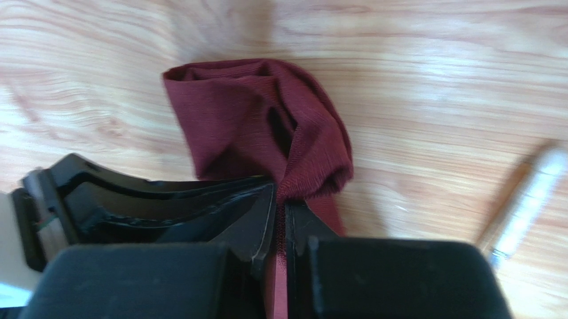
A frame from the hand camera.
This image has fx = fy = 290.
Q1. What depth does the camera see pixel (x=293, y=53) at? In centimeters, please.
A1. 16.0 centimeters

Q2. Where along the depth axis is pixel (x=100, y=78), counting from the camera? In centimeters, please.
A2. 20.7 centimeters

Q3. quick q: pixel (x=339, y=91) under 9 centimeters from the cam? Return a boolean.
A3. False

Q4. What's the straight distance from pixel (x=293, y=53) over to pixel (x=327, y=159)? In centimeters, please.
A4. 6.9 centimeters

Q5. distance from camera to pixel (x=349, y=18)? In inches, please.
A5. 5.6 inches

